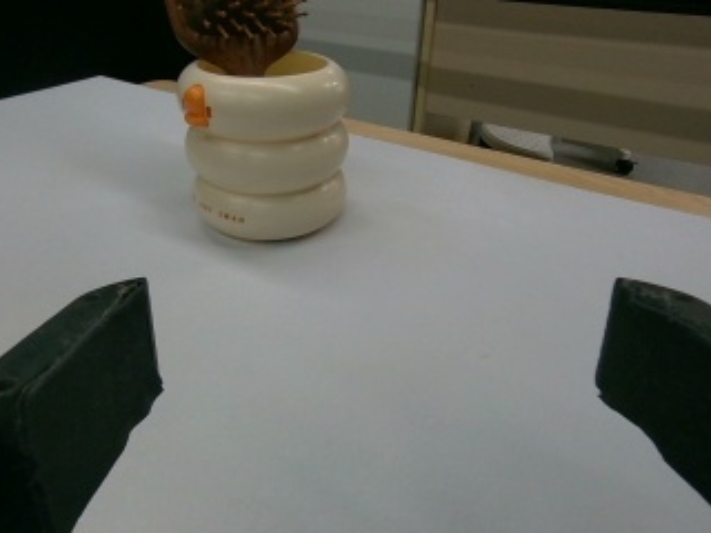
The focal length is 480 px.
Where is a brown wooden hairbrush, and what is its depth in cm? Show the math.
Pixel: (236, 34)
Edge pixels: (176, 37), (296, 37)
Size in pixels = 296 - 176 = 120 px
Real size: about 7.0 cm
Depth = focal length * real size / size in pixels = 480 * 7.0 / 120 = 28.0 cm
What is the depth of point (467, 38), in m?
1.347
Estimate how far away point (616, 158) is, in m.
1.907
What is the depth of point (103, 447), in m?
0.072
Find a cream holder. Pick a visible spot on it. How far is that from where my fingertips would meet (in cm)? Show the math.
Where the fingertips would meet: pixel (370, 294), depth: about 11.2 cm
Cream holder: pixel (265, 138), depth: about 26.7 cm
Forward = object depth - fingertip depth = 26.7 - 11.2 = 15.5 cm
Right of the fingertips: about -4.6 cm
Down from the fingertips: about -7.7 cm
Straight-line distance = sqrt(forward^2 + right^2 + down^2) = sqrt(15.5^2 + (-4.6)^2 + (-7.7)^2) = 17.9 cm
